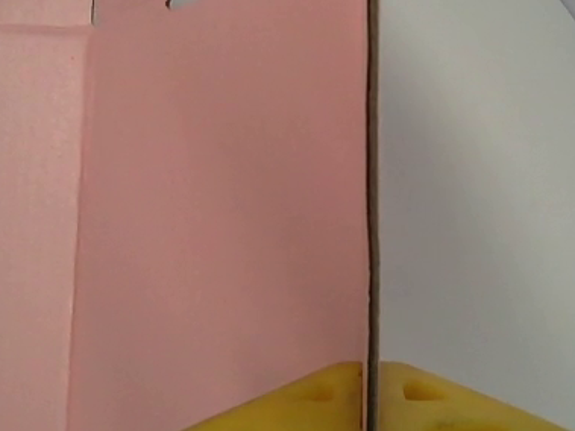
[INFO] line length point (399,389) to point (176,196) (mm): 101
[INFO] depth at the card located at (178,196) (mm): 167
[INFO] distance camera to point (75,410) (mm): 173
